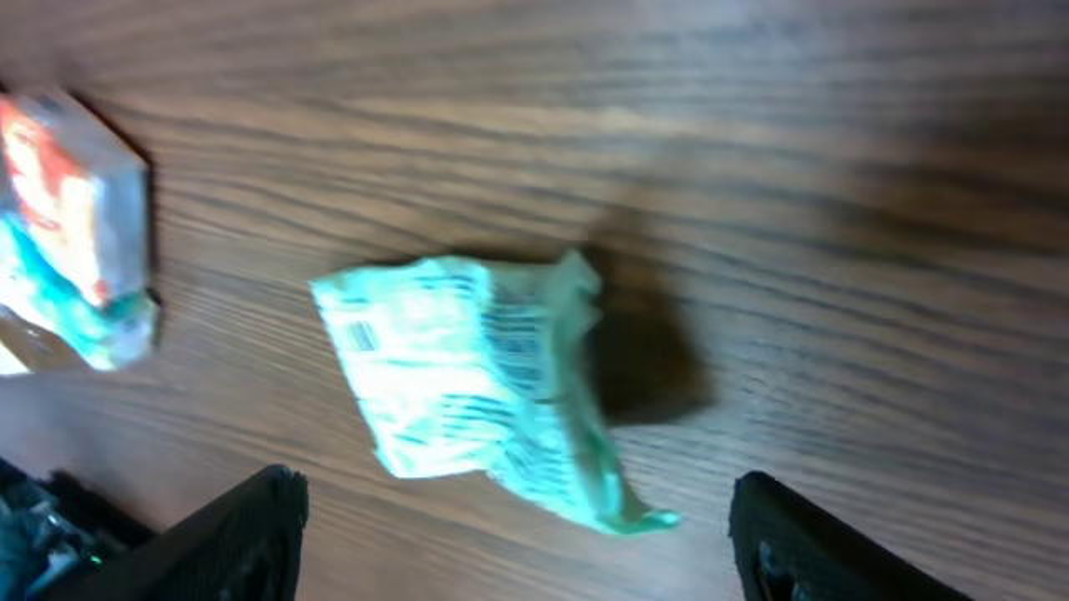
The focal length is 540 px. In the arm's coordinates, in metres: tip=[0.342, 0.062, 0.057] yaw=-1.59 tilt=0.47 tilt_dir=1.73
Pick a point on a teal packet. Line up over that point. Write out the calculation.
Teal packet: pixel (458, 331)
Where the gripper would land: (593, 394)
Offset right in the picture ~ -0.042 m
Offset up in the picture ~ -0.002 m
Picture right, in the arm's axes = (cos(yaw), sin(yaw)) = (cos(-1.59), sin(-1.59)) = (-0.019, -1.000)
Picture up, in the arm's axes = (-sin(yaw), cos(yaw)) = (1.000, -0.019)
Move = offset right * picture right + offset up * picture up = -0.042 * (-0.019, -1.000) + (-0.002) * (1.000, -0.019) = (-0.001, 0.042) m
New position = tip + move = (0.342, 0.062) + (-0.001, 0.042) = (0.341, 0.104) m
Length of the move = sqrt((-0.001)**2 + 0.042**2) = 0.042 m
Lined up to begin with (within 0.02 m)? 0.042 >= 0.02, so no
